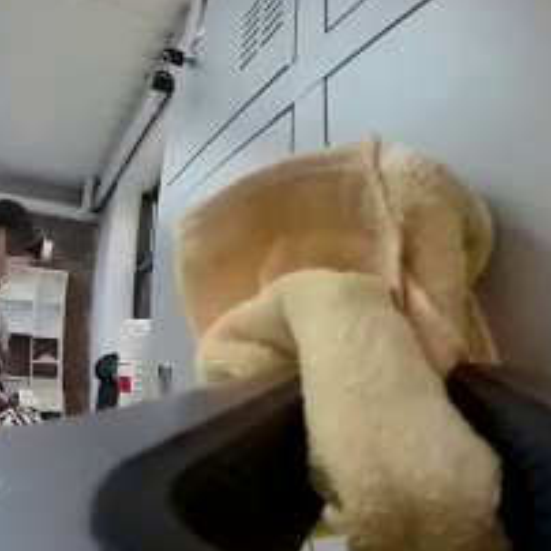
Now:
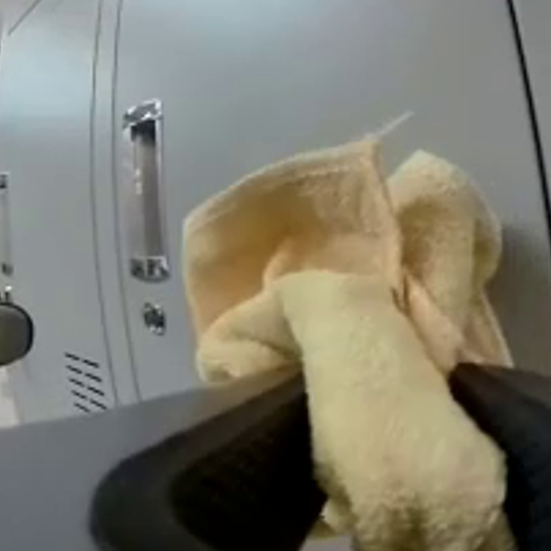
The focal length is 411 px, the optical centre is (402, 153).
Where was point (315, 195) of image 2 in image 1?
moved
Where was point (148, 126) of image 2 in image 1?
hidden
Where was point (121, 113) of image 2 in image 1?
hidden
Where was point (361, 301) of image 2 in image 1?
moved
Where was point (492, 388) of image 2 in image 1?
on the gripper
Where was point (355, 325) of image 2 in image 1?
moved
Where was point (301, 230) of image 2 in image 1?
moved
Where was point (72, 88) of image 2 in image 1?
hidden
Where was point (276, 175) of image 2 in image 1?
moved
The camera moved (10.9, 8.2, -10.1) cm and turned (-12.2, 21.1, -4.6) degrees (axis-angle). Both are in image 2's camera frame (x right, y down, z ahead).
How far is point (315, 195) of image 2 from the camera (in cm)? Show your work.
Match in image 1: it moved, so can't triangulate
Depth ≈ 10.9 cm
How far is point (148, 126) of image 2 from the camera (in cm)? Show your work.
Match in image 1: hidden, so can't triangulate
Depth ≈ 22.9 cm
